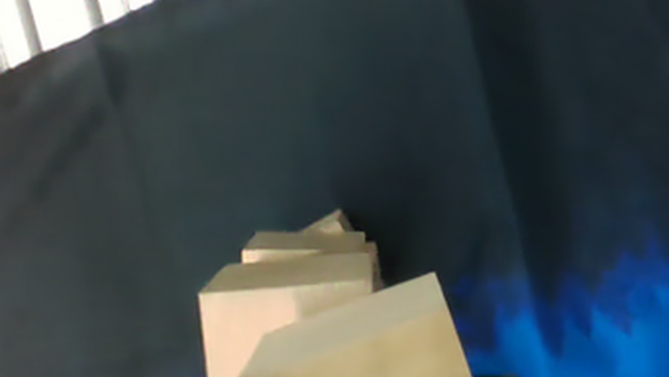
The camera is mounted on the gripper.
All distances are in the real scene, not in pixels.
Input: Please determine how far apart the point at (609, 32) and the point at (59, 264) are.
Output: 36.3cm.
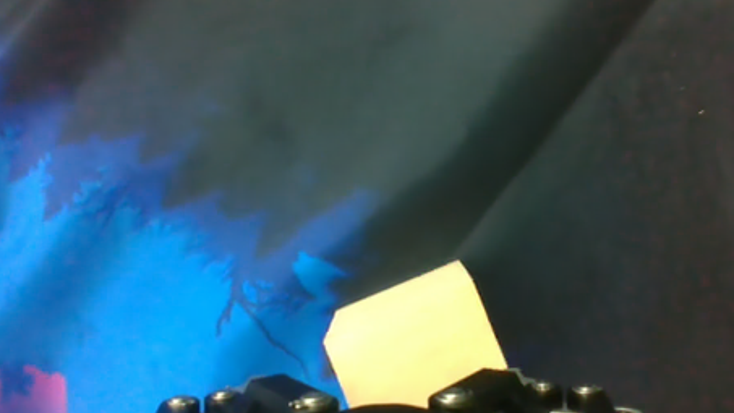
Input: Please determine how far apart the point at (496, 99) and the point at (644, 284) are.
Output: 10.7cm.
